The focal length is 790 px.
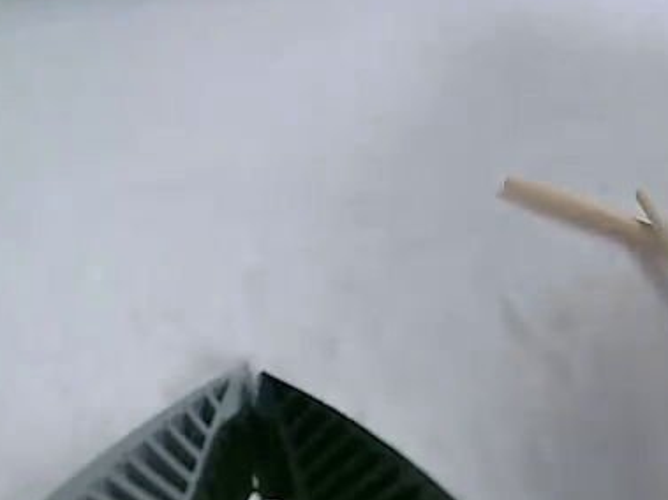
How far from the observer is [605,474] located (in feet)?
0.652

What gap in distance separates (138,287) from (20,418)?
0.174 ft

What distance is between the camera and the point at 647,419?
20.6cm

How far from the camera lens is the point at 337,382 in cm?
22.5

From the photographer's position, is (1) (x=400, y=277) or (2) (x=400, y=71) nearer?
(1) (x=400, y=277)

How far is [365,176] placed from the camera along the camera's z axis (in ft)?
0.900

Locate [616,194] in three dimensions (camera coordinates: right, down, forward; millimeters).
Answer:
(88, -17, 253)

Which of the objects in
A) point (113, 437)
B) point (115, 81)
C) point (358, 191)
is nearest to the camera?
point (113, 437)

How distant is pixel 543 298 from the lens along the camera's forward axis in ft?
0.762

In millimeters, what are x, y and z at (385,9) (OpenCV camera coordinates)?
(21, -101, 335)

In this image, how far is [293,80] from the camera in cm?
31.5

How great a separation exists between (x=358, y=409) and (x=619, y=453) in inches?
2.61

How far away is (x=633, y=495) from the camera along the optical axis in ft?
0.638

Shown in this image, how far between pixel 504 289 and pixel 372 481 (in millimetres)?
139

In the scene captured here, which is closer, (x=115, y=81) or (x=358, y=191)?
(x=358, y=191)

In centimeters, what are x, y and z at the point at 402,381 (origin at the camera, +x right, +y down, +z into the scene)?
(1.9, 3.6, 22.2)

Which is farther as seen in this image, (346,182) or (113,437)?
(346,182)

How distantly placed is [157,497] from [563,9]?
0.898ft

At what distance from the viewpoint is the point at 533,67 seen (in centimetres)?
29.7

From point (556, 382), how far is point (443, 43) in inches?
6.06

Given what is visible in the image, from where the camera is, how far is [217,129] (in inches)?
11.91

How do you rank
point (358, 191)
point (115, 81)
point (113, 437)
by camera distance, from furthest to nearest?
point (115, 81) → point (358, 191) → point (113, 437)

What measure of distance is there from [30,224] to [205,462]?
0.203 meters
